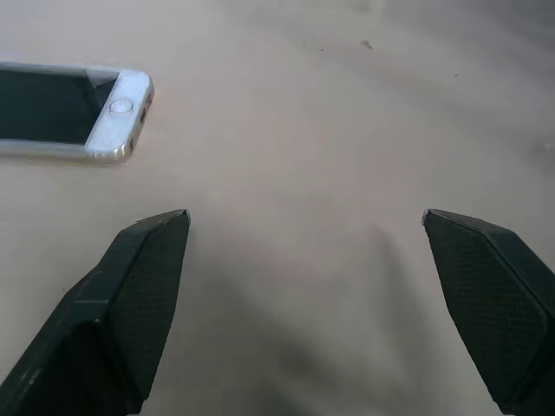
Judge whether the spot at pixel 297,381 lies more than 71mm away from the camera.
Yes
Which of the spot at pixel 332,398 and the spot at pixel 153,324 is at the front, depth-wise?
The spot at pixel 153,324
Depth of the spot at pixel 335,298 from the viewer (millimetres)?
~112mm
